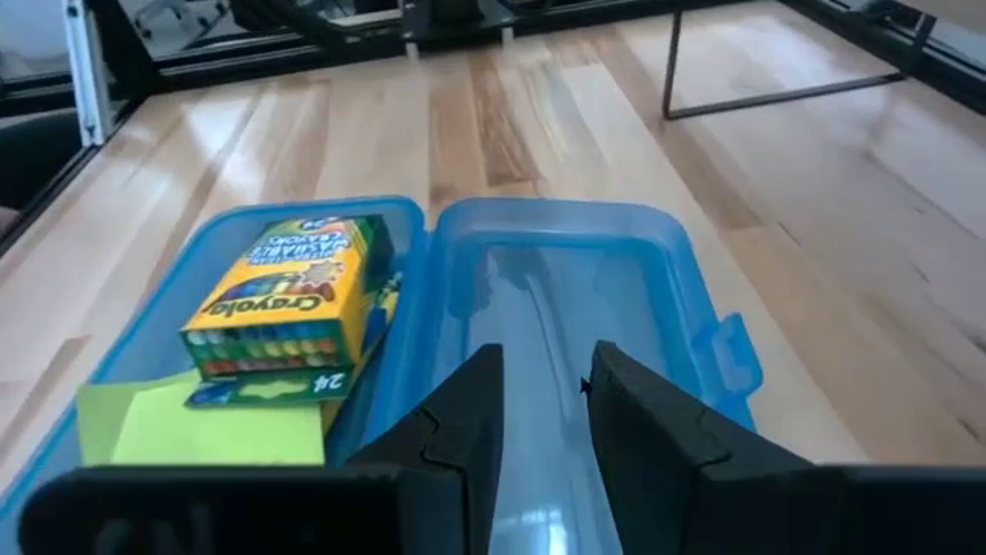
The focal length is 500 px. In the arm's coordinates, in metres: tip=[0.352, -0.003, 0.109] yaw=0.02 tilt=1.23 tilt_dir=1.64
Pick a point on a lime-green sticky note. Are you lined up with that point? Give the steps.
Lime-green sticky note: pixel (173, 433)
Where the gripper would land if lowered straight down: below the picture
Offset right in the picture ≈ -0.149 m
Offset up in the picture ≈ 0.038 m
Picture right, in the arm's axes = (cos(yaw), sin(yaw)) = (cos(0.02), sin(0.02)) = (1.000, 0.020)
Picture up, in the arm's axes = (-sin(yaw), cos(yaw)) = (-0.020, 1.000)
Move = offset right × picture right + offset up × picture up = -0.149 × (1.000, 0.020) + 0.038 × (-0.020, 1.000) = (-0.150, 0.035) m
Goal = tip + move = (0.352, -0.003) + (-0.150, 0.035) = (0.202, 0.032) m
Distance to move = √((-0.150)² + 0.035²) = 0.154 m
Lined up (within 0.02 m)? 0.154 ≥ 0.02, so no
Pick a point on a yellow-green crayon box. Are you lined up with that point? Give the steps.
Yellow-green crayon box: pixel (279, 321)
Where the gripper would land if lowered straight down: below the picture
Offset right in the picture ≈ -0.109 m
Offset up in the picture ≈ 0.075 m
Picture right, in the arm's axes = (cos(yaw), sin(yaw)) = (cos(0.02), sin(0.02)) = (1.000, 0.020)
Picture up, in the arm's axes = (-sin(yaw), cos(yaw)) = (-0.020, 1.000)
Move = offset right × picture right + offset up × picture up = -0.109 × (1.000, 0.020) + 0.075 × (-0.020, 1.000) = (-0.111, 0.073) m
Goal = tip + move = (0.352, -0.003) + (-0.111, 0.073) = (0.241, 0.070) m
Distance to move = √((-0.111)² + 0.073²) = 0.133 m
Lined up (within 0.02 m)? 0.133 ≥ 0.02, so no
